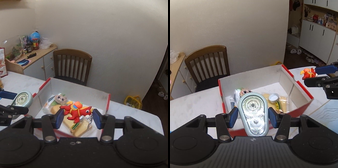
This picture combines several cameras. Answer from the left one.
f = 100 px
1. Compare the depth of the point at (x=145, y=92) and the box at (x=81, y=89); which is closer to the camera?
box at (x=81, y=89)
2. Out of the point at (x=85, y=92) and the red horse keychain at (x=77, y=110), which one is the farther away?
point at (x=85, y=92)
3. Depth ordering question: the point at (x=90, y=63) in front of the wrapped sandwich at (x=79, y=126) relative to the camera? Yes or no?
No.
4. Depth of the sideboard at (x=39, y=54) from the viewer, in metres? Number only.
0.870
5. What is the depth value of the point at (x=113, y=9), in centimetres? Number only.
72.6
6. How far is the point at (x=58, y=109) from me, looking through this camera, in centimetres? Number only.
35.1
